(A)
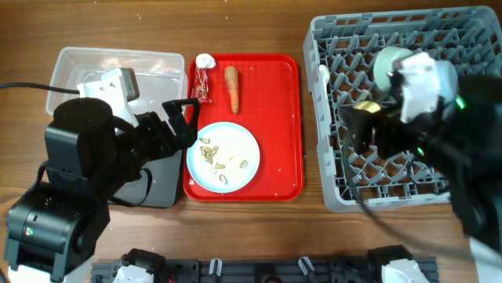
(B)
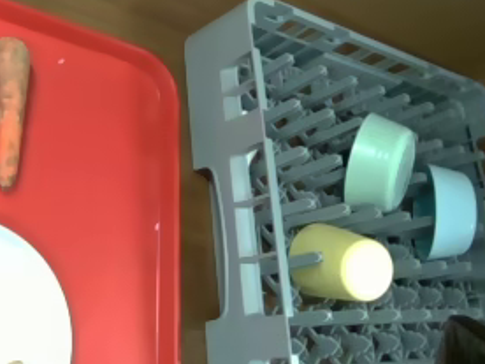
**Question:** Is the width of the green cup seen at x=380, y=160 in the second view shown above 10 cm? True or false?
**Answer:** false

